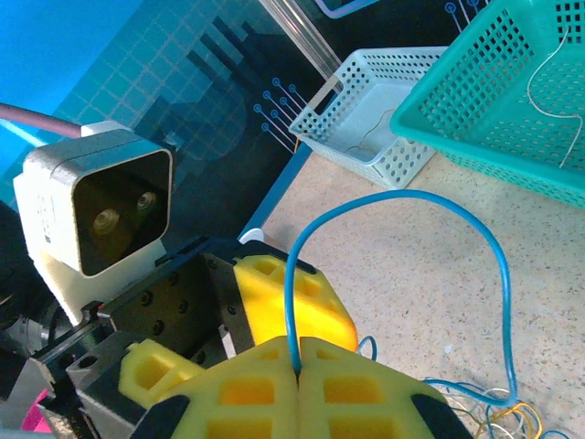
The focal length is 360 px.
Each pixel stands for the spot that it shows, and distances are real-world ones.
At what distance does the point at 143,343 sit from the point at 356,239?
440 mm

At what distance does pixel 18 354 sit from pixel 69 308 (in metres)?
0.074

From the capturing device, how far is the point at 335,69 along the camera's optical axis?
826 mm

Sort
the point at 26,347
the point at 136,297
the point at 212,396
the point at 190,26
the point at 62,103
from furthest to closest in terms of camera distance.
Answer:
1. the point at 190,26
2. the point at 62,103
3. the point at 26,347
4. the point at 136,297
5. the point at 212,396

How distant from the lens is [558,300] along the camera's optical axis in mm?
320

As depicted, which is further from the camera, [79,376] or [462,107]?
[462,107]

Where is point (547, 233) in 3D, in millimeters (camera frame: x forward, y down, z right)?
(356, 10, 256)

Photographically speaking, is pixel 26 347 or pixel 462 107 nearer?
pixel 26 347

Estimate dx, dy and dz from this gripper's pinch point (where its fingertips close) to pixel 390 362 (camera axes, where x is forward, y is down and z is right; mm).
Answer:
(302, 120, 106)

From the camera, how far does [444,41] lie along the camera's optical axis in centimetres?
60.7

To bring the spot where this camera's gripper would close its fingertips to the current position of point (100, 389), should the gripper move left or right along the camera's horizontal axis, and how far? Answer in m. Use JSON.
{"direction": "left", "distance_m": 0.059}

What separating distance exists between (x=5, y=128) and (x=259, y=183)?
0.458 m

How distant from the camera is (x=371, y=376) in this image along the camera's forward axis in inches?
2.77

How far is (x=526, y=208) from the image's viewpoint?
384 mm

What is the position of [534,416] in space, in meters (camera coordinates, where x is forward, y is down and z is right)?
(0.288, 0.157, 0.195)

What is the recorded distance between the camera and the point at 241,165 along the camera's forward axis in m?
0.779

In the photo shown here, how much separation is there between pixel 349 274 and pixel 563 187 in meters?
0.289

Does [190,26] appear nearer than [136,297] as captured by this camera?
No

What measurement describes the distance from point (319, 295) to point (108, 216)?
0.088 m

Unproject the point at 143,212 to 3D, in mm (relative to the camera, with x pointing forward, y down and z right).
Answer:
(140, -4, -59)

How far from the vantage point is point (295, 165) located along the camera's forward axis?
0.791 meters

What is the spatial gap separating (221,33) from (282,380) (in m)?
0.760

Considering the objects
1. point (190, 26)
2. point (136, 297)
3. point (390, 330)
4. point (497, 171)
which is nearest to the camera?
point (136, 297)

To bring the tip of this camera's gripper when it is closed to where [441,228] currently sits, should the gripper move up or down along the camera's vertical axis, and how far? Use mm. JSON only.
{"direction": "up", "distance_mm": 28}

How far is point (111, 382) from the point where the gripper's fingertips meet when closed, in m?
0.061

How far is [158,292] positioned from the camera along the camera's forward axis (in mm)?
153

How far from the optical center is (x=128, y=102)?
2.095ft
